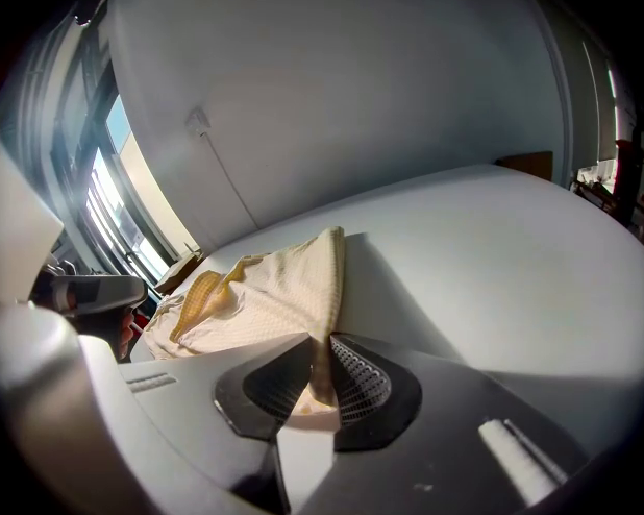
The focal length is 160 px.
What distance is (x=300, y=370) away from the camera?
9.1 cm

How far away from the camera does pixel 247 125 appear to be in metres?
0.421

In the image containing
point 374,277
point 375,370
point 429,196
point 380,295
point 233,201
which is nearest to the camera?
point 375,370

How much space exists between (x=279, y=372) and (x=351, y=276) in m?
0.143

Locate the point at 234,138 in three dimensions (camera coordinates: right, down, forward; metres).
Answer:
(-0.317, -0.434, 0.445)

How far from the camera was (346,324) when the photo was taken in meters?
0.148

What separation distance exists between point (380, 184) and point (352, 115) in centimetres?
24.9

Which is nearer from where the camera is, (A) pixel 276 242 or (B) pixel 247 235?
(A) pixel 276 242

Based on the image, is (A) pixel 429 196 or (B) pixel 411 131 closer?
(A) pixel 429 196

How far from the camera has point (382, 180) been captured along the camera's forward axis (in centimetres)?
49.9

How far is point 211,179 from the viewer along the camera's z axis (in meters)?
0.538

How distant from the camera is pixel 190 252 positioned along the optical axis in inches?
46.82

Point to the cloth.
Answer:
[282,285]

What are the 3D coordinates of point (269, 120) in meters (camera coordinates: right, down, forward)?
(-0.177, -0.459, 0.411)

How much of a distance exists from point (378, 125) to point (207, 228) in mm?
840

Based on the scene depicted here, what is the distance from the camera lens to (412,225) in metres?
0.226

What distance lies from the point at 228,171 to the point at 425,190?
0.667m

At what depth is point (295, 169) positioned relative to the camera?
50.4cm
